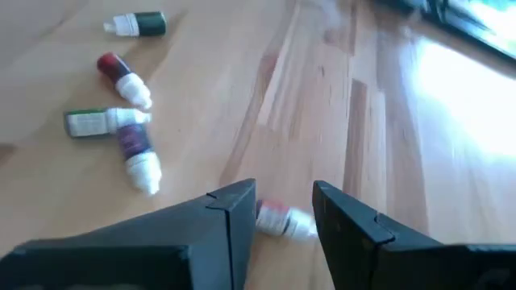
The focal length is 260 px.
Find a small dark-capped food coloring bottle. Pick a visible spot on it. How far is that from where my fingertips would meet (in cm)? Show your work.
Where the fingertips would meet: pixel (288, 189), depth ~ 10.9 cm
Small dark-capped food coloring bottle: pixel (140, 23), depth ~ 21.9 cm
Forward = object depth - fingertip depth = 21.9 - 10.9 = 11.0 cm
Right of the fingertips ~ -11.4 cm
Down from the fingertips ~ -12.1 cm
Distance = sqrt(forward**2 + right**2 + down**2) = sqrt(11.0**2 + (-11.4)**2 + (-12.1)**2) = 19.9 cm
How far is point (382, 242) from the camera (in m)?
0.06
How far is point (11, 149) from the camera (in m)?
0.16
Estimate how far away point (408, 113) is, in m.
0.30
